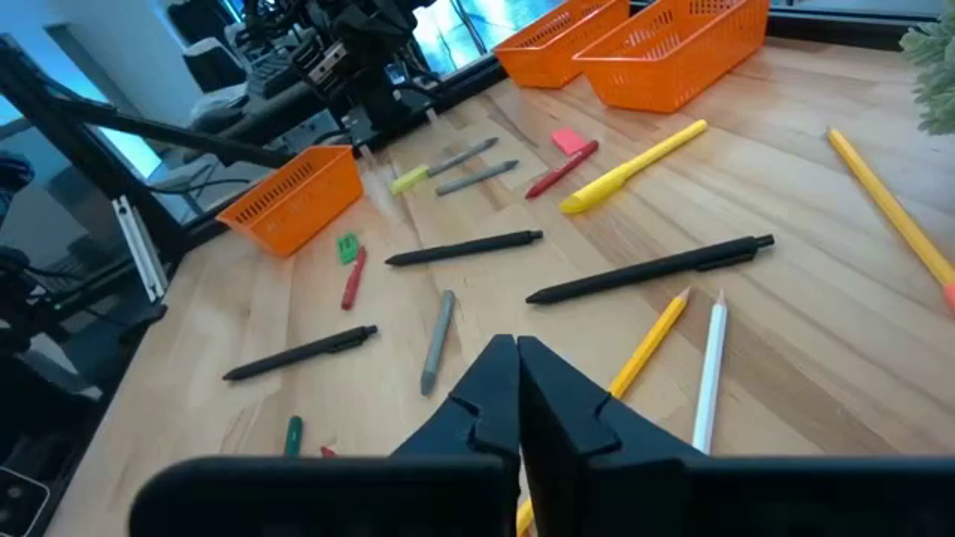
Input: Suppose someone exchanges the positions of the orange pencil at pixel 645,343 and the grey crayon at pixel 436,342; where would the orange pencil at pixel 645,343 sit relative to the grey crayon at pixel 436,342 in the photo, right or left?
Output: Left.
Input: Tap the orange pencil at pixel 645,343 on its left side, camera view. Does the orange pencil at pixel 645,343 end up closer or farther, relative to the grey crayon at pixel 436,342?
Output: Farther.
